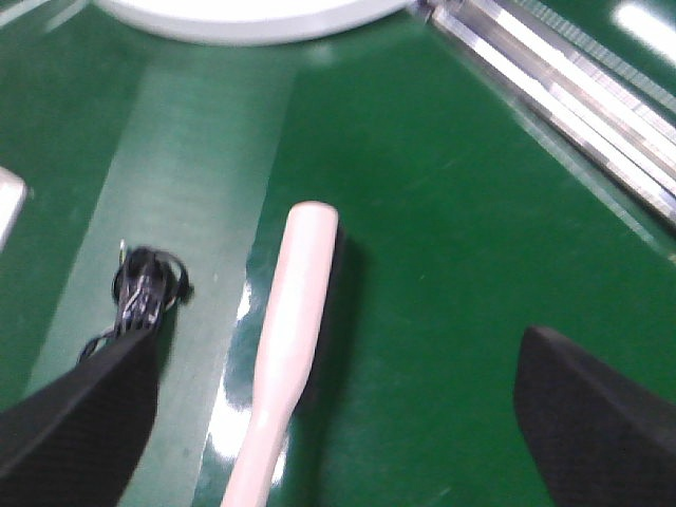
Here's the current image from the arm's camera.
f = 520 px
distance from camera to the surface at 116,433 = 99 mm
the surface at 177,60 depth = 545 mm
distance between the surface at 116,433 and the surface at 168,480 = 300 mm
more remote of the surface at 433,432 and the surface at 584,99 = The surface at 584,99
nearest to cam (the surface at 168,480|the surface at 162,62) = The surface at 168,480
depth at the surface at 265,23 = 523 mm
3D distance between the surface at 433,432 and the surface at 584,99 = 322 mm
